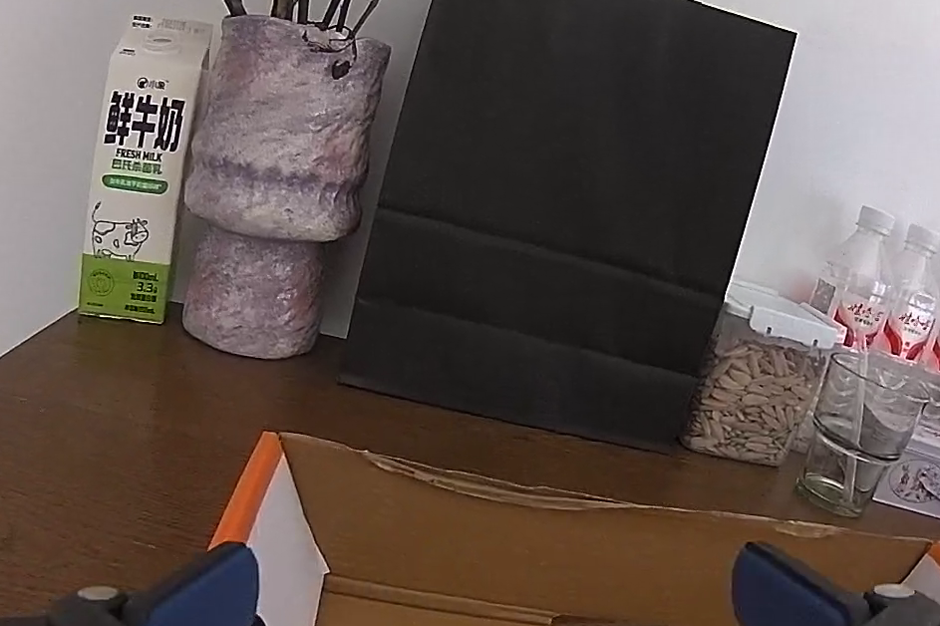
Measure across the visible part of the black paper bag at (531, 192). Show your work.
Physical size ~ 24.8 cm
Edge pixels: (391, 154), (737, 248)
Size in the image = sqrt((737 - 391)**2 + (248 - 154)**2) = 359 px
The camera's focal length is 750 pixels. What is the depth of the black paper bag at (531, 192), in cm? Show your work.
Depth = focal length * physical size / size in the image = 750 * 24.8 / 359 = 51.8 cm
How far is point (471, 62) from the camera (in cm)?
46.9
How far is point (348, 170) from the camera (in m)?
0.500
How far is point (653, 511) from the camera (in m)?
0.307
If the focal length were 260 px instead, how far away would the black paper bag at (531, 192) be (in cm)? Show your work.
Depth = focal length * physical size / size in the image = 260 * 24.8 / 359 = 18.0 cm
